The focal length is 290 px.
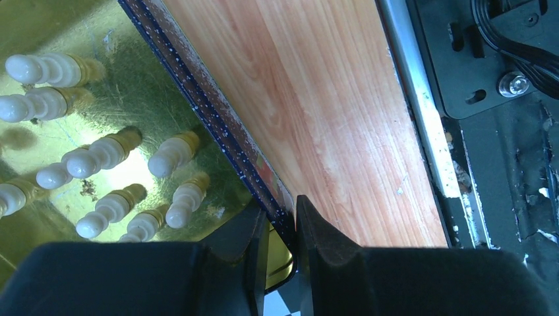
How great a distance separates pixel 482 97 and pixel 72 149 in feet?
0.77

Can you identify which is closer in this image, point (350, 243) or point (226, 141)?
point (350, 243)

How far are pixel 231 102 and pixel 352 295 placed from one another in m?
0.15

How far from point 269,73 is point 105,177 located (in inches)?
4.49

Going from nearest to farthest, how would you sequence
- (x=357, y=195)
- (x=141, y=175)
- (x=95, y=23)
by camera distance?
(x=95, y=23) → (x=141, y=175) → (x=357, y=195)

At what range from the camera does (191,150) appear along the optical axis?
154 millimetres

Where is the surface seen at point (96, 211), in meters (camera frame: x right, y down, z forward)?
(-0.107, 0.029, 0.160)

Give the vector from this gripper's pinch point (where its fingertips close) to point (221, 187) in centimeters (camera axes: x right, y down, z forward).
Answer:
(-3.5, -0.3, 1.5)

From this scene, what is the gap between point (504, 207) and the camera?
0.18 metres

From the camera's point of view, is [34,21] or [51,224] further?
[51,224]

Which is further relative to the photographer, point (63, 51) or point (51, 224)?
point (51, 224)

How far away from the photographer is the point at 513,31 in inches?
5.51

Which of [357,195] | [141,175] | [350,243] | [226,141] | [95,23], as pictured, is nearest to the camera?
[350,243]

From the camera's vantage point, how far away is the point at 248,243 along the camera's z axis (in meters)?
0.08

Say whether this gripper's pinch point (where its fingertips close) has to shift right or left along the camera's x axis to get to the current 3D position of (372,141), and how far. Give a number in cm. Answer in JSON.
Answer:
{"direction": "right", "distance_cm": 5.4}

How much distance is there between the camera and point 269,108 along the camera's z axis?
16.9cm

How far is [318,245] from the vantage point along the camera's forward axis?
0.247ft

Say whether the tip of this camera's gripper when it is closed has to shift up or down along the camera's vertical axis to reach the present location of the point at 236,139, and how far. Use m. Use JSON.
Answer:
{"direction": "up", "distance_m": 0.027}

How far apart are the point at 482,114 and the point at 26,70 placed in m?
0.24

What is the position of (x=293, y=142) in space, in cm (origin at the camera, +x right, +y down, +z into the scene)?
(0.5, -1.1, 17.5)

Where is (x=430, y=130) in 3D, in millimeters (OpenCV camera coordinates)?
(88, -18, 170)

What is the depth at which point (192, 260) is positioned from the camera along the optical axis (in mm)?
33

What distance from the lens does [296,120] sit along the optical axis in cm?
17.0

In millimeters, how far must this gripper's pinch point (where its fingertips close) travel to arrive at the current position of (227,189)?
35

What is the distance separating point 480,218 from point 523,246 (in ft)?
0.13

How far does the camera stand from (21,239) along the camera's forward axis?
0.592 feet

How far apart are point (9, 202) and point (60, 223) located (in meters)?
0.03
